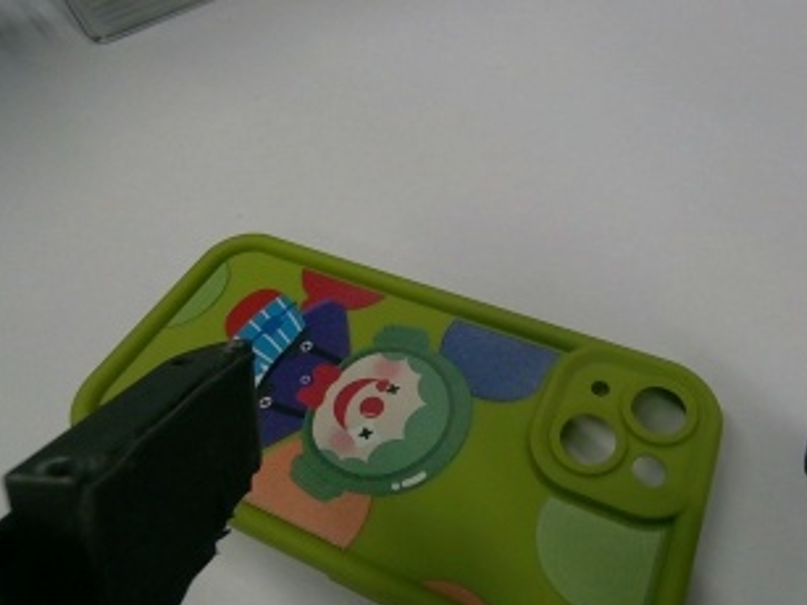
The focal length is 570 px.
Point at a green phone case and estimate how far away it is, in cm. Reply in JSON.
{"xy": [445, 445], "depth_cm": 13.2}
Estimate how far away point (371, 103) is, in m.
0.23
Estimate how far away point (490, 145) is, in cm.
21.3
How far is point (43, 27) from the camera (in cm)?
30.2
